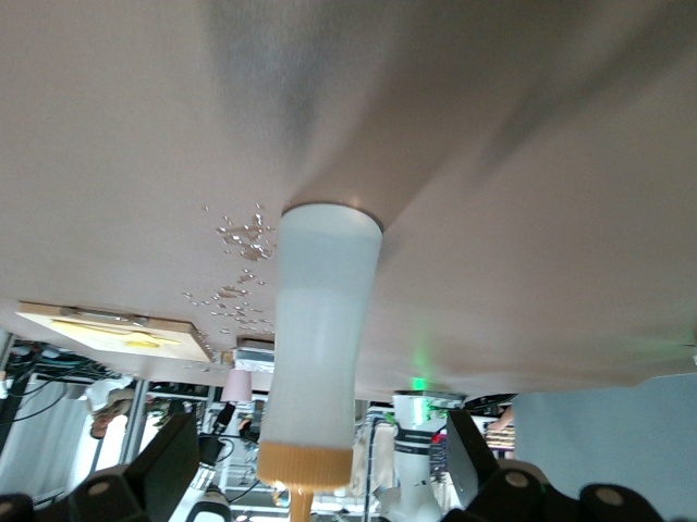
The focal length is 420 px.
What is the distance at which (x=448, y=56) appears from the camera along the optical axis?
0.15m

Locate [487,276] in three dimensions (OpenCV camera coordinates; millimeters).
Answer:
(116, 12, 357)

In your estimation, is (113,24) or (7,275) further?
(7,275)

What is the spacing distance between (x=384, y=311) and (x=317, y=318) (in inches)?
9.83

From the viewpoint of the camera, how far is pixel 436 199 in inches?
9.73

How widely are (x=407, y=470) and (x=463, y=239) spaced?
45.80 inches

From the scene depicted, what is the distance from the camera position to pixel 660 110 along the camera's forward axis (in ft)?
0.55

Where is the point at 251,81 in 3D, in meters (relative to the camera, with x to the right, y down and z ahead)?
(-0.041, -0.075, 0.172)

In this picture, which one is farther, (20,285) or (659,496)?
(659,496)

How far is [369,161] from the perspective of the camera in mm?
218

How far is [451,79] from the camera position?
0.534 feet

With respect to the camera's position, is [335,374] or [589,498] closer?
[589,498]

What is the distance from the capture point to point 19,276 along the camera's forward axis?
0.48 meters

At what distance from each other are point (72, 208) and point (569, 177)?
1.056ft

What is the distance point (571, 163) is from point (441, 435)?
1.31m

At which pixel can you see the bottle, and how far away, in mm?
(322, 325), 242 mm

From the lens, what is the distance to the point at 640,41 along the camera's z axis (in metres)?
0.14

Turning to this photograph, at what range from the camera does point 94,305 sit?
0.58m
